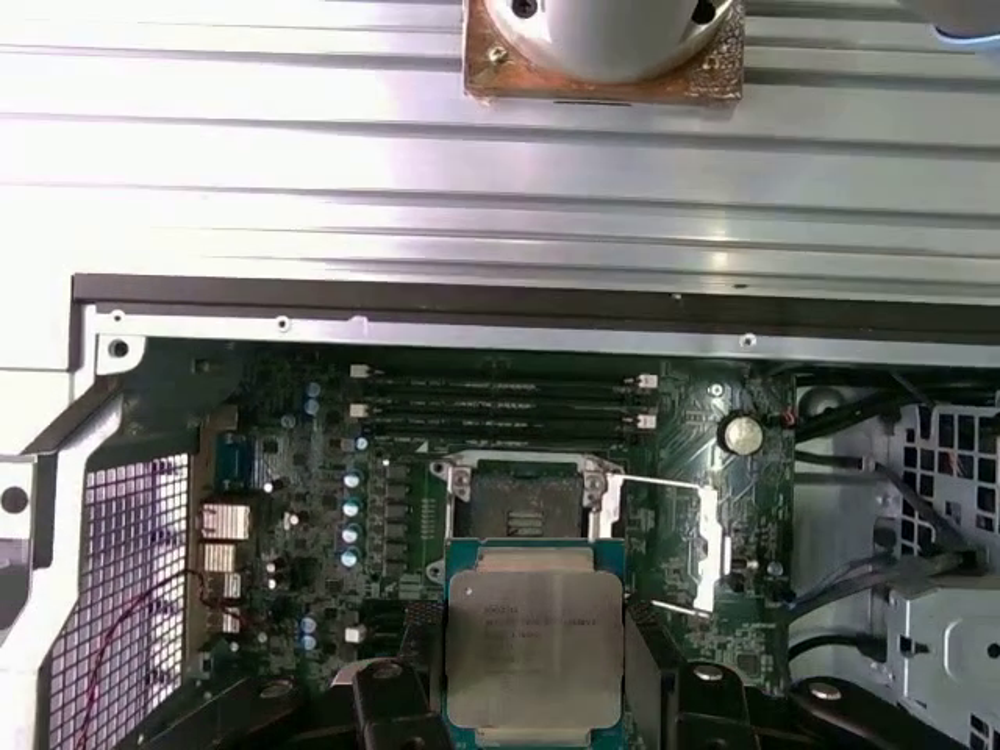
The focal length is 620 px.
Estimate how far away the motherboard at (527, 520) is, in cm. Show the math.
True size ≈ 30.3 cm
Edges: (202, 515), (791, 525)
Size in the image = √((791 − 202)² + (525 − 515)²) = 589 px
Distance = focal length × true size / size in the image = 620 × 30.3 / 589 = 31.9 cm
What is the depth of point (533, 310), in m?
0.18
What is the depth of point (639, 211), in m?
0.36
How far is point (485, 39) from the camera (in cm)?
34.5
